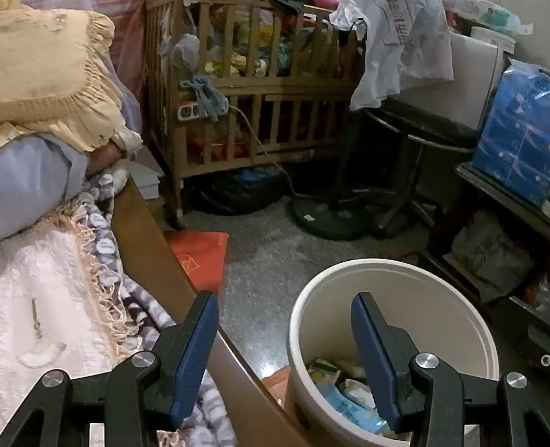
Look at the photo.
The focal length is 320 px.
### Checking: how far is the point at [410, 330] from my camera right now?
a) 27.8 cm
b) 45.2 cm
b

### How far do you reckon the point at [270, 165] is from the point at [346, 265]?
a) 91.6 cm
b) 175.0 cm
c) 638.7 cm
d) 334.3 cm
a

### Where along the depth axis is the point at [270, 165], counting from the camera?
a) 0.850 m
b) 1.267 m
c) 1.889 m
b

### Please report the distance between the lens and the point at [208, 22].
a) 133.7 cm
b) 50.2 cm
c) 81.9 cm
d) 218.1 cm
c

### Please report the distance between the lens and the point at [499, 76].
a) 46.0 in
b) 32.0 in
b

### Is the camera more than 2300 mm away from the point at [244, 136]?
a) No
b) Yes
a

